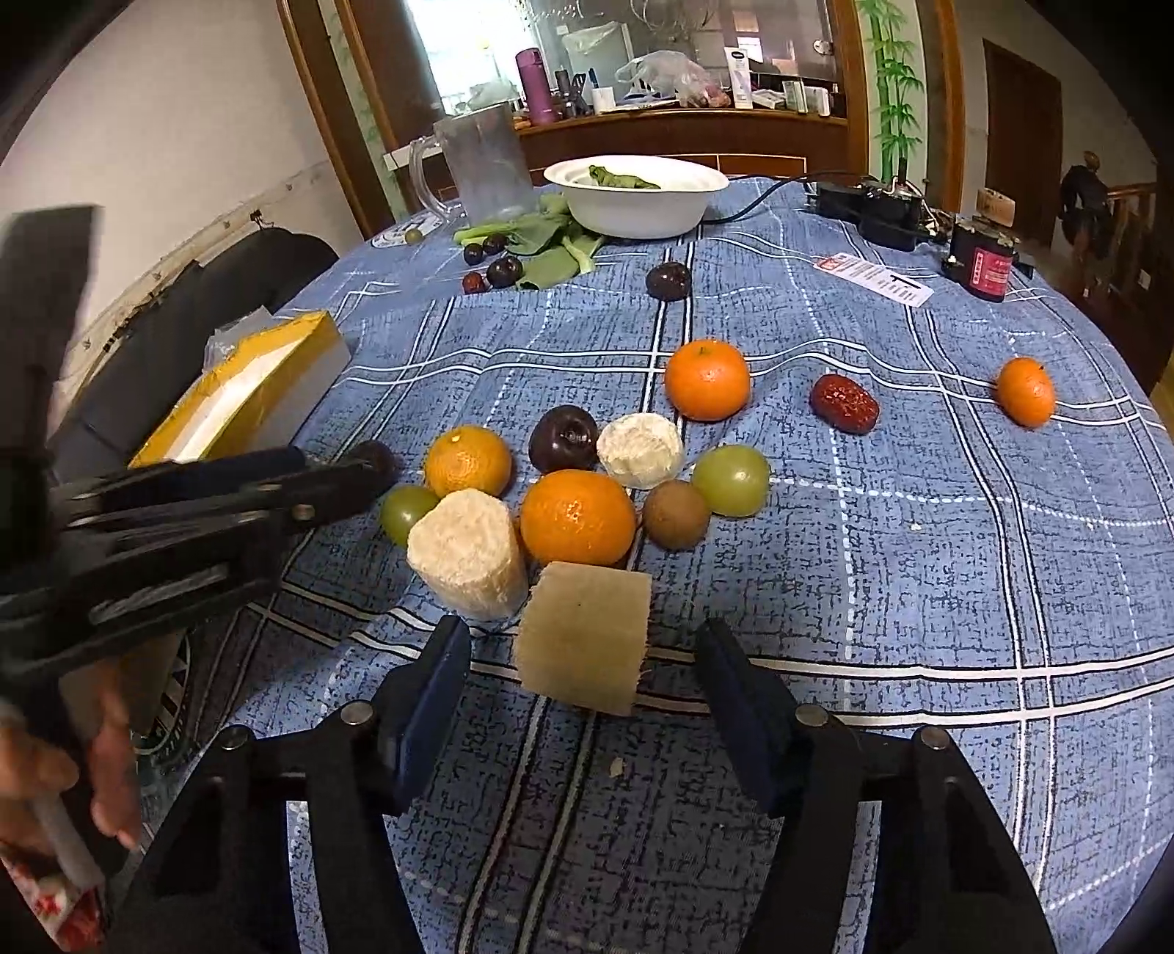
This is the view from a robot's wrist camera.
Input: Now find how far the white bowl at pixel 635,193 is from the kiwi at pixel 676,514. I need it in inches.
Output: Approximately 10.1in.
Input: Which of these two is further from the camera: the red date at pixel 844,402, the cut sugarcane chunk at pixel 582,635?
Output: The red date is further.
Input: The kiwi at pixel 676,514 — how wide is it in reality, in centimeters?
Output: I'd say 2.1cm.
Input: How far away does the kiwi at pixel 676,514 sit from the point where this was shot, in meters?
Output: The depth is 0.132m.
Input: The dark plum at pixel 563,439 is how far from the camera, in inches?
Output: Close to 6.3in.
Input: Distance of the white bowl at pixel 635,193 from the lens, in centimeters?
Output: I'd estimate 26.0cm.
